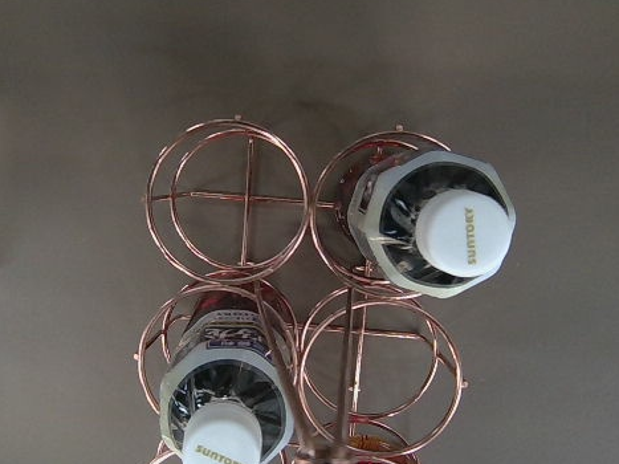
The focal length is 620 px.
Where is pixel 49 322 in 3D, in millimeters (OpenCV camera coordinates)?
(-193, 67, 446)

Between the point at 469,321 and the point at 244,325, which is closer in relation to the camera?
the point at 244,325

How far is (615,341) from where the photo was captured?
0.434 m

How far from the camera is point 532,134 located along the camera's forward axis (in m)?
0.426

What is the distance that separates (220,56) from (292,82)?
5.3 cm

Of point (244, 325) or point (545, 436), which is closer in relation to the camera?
point (244, 325)

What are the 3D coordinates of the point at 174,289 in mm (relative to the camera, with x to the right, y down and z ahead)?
(-98, 42, 441)

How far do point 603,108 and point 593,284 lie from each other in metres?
0.118

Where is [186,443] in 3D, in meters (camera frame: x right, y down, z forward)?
(-0.047, 0.080, 0.228)

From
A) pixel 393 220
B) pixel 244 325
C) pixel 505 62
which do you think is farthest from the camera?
pixel 505 62

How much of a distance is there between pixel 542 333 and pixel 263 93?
0.838 feet

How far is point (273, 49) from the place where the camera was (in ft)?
1.401

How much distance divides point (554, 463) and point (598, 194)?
0.628ft

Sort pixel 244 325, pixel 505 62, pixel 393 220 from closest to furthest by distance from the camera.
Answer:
pixel 393 220, pixel 244 325, pixel 505 62

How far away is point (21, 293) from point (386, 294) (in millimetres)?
267

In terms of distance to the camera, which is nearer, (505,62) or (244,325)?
(244,325)

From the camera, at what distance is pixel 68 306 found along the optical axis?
1.459 ft

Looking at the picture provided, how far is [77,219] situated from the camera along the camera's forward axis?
440 mm

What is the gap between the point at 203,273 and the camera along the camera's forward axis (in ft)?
1.443

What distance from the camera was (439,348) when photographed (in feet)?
1.440

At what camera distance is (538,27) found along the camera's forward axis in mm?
421

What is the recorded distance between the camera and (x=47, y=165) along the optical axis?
438mm

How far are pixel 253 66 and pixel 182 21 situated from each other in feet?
0.192
